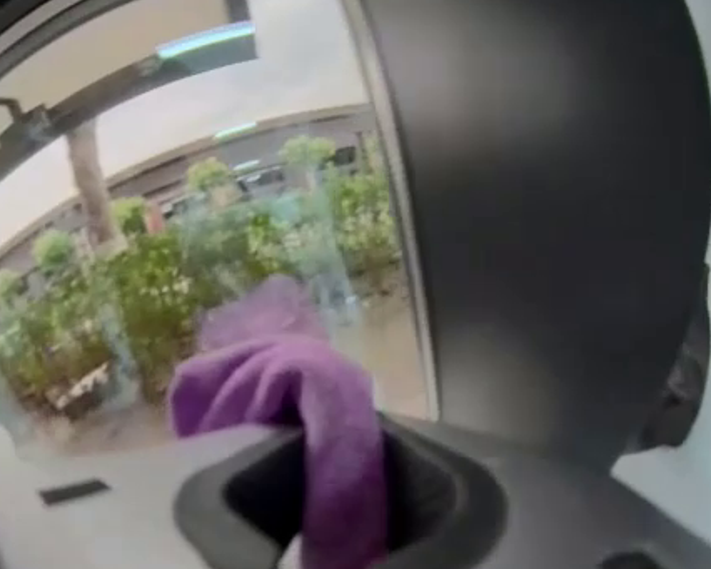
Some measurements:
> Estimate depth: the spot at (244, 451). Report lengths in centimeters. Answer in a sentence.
The z-distance from the camera to the spot at (244, 451) is 6.2 centimeters.
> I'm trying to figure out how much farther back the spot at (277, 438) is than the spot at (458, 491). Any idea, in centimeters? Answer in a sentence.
Subtracting the depth of the spot at (458, 491) from that of the spot at (277, 438) gives 2.6 centimeters.
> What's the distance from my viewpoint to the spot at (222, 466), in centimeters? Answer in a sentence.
The spot at (222, 466) lies at roughly 5.2 centimeters from the camera.
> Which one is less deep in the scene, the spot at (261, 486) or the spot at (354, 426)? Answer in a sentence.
Looking at the spot at (261, 486) and the spot at (354, 426), what sits nearer the lens is the spot at (261, 486).
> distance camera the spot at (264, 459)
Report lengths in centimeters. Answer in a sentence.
Measured from the camera, the spot at (264, 459) is 6.2 centimeters away.
